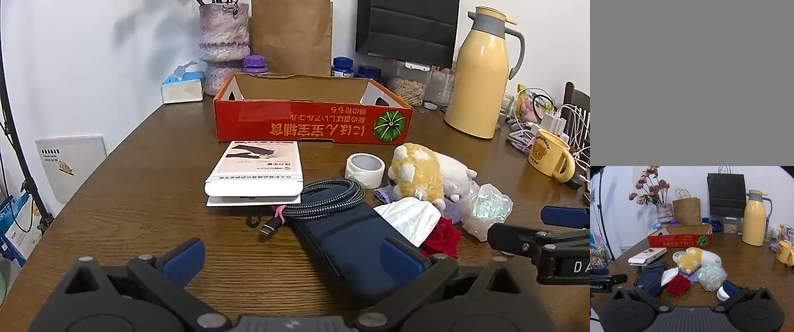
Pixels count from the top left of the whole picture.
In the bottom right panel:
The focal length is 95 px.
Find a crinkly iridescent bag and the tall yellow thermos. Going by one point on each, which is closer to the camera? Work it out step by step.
Crinkly iridescent bag: at (709, 277), depth ~ 20.6 cm
Tall yellow thermos: at (754, 219), depth ~ 38.0 cm
Depths: 20.6 < 38.0
Closer to the camera: crinkly iridescent bag
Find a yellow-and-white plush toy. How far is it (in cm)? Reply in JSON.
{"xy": [698, 259], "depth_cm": 27.8}
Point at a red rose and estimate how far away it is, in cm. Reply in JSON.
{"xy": [679, 286], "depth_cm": 21.3}
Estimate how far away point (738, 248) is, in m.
0.425
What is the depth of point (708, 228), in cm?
59.8
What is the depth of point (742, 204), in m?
0.488
